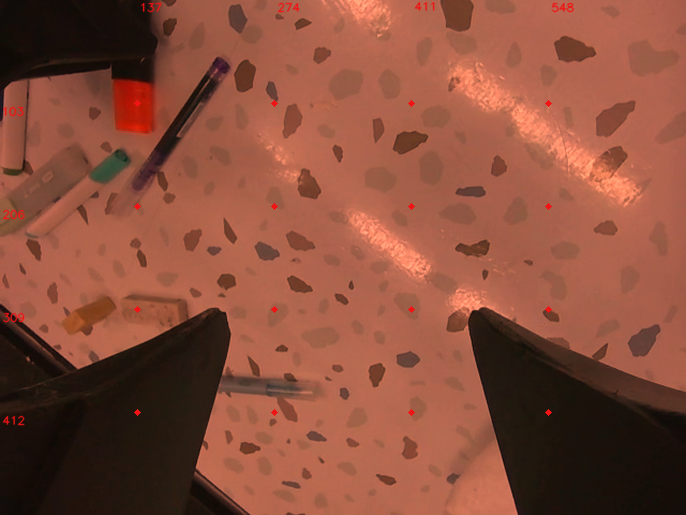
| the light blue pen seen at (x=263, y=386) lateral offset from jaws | left by 6.5 centimetres |
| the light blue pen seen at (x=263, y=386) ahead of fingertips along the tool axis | 5.0 centimetres |
